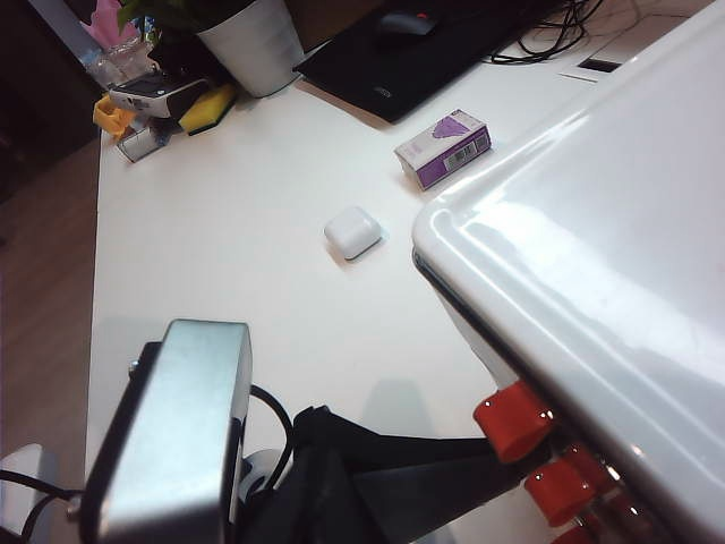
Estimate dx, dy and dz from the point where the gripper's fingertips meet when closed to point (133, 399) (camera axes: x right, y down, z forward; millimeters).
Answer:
(-46, -7, 26)

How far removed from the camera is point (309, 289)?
44.2 cm

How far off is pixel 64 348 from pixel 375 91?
1897mm

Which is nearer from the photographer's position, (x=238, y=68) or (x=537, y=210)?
(x=537, y=210)

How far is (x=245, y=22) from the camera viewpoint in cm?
79.0

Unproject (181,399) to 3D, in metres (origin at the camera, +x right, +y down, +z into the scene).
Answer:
(-0.047, 0.033, 0.131)

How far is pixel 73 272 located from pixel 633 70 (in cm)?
275.9

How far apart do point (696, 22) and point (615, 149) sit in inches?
2.69

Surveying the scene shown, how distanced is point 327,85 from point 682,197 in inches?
25.48

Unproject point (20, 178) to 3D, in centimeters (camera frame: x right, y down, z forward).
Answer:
(-253.7, -67.0, 376.8)

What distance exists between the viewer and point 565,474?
0.170m

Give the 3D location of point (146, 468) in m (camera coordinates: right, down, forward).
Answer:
(-0.047, 0.042, 0.109)

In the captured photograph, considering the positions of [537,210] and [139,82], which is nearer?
[537,210]

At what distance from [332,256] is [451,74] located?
270mm

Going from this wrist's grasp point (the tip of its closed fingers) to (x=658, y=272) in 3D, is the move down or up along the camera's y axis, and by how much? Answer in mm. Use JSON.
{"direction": "up", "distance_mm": 37}

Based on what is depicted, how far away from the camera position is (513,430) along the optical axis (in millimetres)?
137

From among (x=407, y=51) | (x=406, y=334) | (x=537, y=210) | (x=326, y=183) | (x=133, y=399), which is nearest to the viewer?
(x=133, y=399)

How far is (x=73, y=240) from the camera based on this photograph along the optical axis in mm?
2778

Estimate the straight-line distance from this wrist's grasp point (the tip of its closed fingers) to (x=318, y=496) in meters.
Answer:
0.008

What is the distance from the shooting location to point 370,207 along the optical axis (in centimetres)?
48.7

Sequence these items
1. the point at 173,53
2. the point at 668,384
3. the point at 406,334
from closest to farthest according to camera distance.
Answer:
the point at 668,384, the point at 406,334, the point at 173,53

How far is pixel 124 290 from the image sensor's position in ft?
1.972

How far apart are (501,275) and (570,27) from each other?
1.705 ft

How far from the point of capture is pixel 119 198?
0.845 m

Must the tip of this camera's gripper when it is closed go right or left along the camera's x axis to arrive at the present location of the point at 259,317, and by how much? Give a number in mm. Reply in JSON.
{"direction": "left", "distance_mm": 85}

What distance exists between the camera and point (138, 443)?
0.112 m

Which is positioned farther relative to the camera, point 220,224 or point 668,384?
point 220,224
